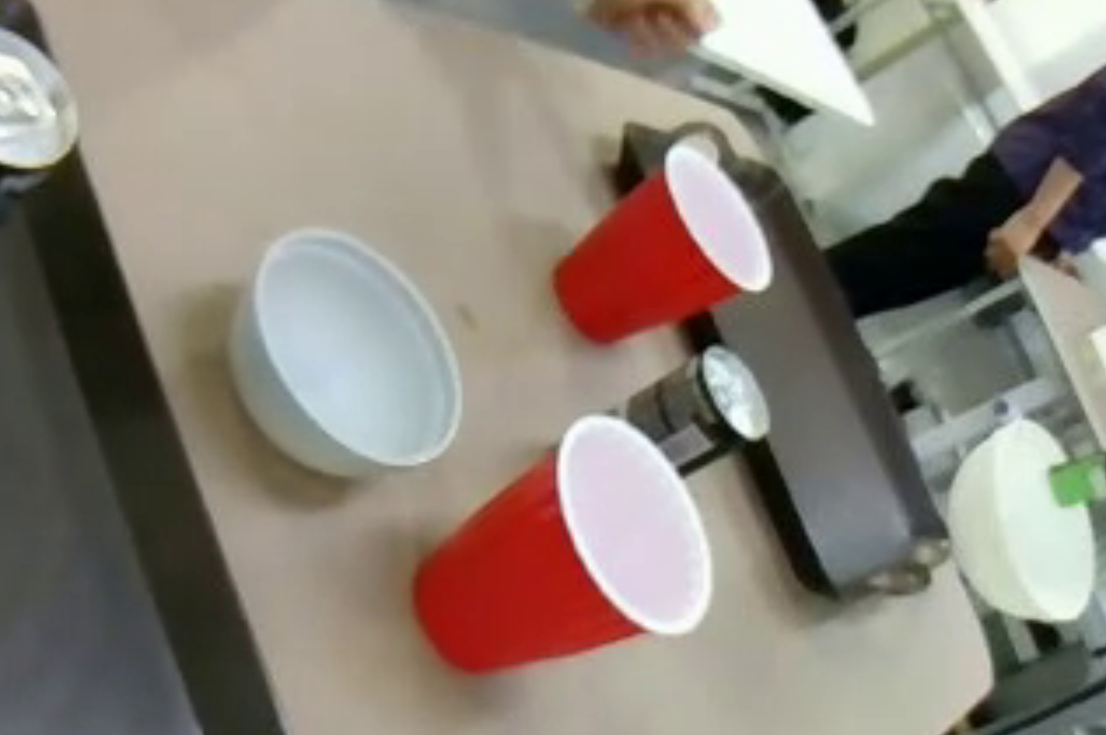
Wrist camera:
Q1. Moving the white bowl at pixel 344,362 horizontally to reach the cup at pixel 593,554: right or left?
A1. right

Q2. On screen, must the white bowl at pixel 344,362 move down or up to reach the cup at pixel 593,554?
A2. down

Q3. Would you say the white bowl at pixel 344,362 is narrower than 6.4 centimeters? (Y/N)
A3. N

